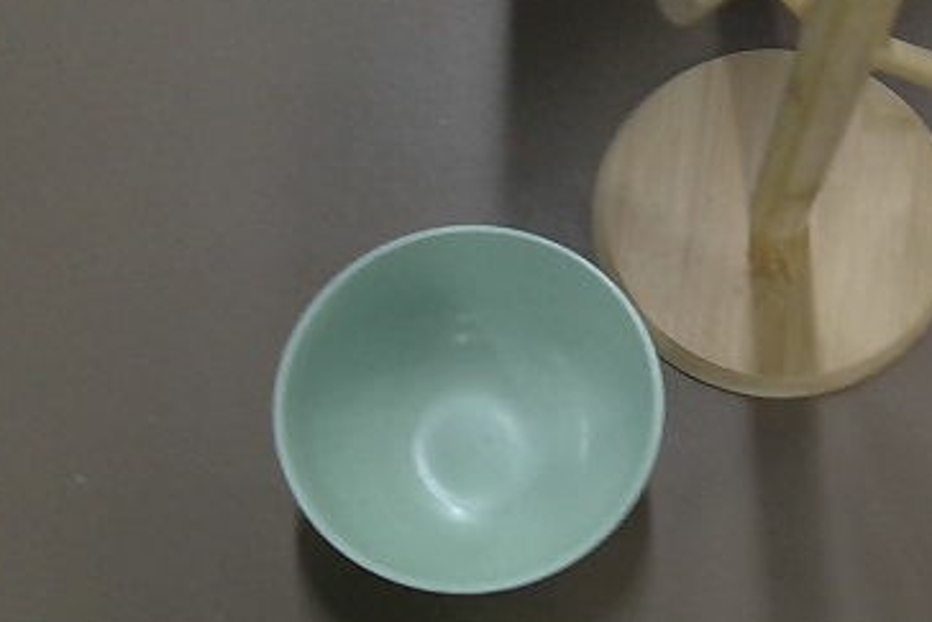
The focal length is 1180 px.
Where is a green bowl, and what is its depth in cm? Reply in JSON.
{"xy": [469, 398], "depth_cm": 45.9}
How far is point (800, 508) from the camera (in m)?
0.464
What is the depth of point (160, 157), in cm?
48.8
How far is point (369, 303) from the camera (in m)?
0.431
